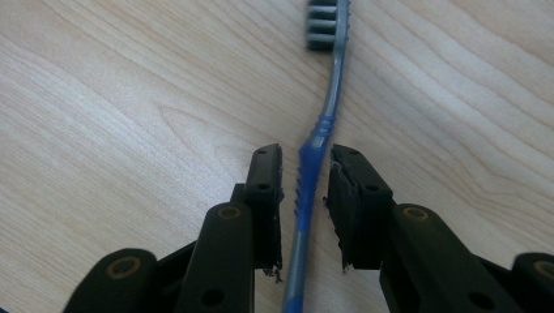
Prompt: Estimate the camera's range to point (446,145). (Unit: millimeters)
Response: Roughly 128 millimeters from the viewpoint.

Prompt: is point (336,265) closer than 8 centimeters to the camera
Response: No.

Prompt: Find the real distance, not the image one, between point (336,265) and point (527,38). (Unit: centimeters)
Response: About 13.2 centimeters apart.

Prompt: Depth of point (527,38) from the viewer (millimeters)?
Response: Maybe 124 millimeters.

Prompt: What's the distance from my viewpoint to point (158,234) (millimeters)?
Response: Somewhere near 133 millimeters.

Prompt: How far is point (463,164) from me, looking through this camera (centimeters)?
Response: Point (463,164) sits about 12.9 centimeters away.

